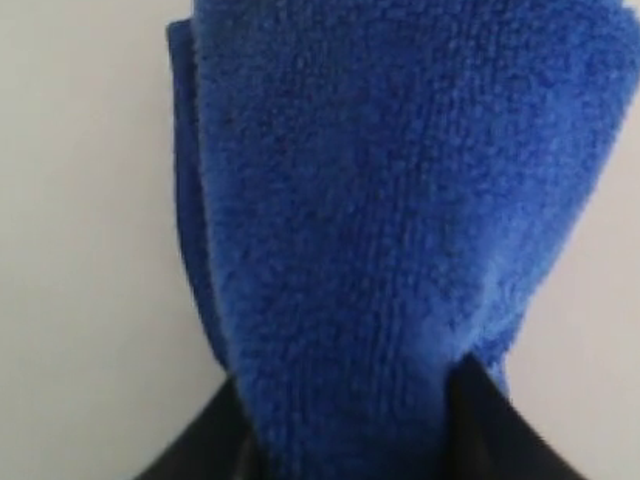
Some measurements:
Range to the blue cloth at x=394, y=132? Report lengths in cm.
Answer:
8.8 cm
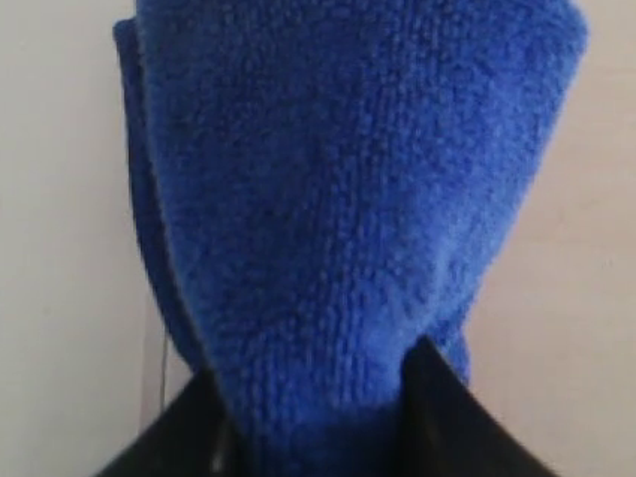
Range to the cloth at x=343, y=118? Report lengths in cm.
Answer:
9.3 cm
